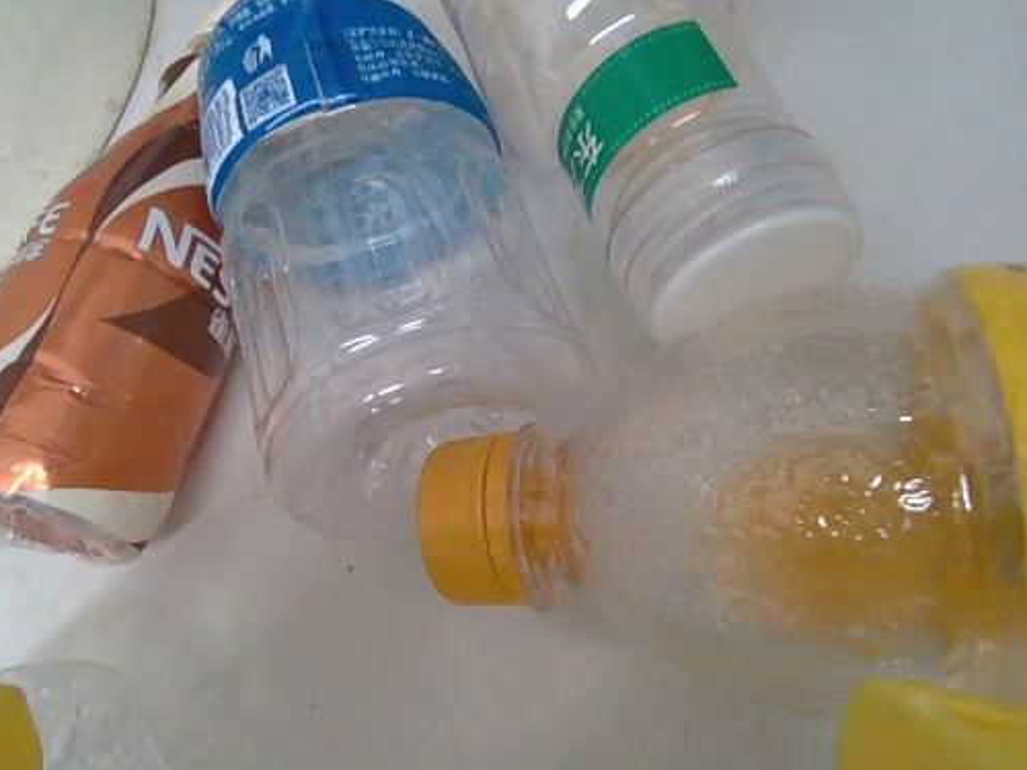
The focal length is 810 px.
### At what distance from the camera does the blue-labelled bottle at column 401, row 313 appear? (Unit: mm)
151 millimeters

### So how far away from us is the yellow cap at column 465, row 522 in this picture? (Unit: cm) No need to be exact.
13 centimeters

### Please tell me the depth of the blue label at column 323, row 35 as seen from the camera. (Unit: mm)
169 millimeters

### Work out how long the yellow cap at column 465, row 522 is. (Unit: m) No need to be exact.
0.03 meters

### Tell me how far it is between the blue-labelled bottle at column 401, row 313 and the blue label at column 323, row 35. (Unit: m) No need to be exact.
0.07 meters

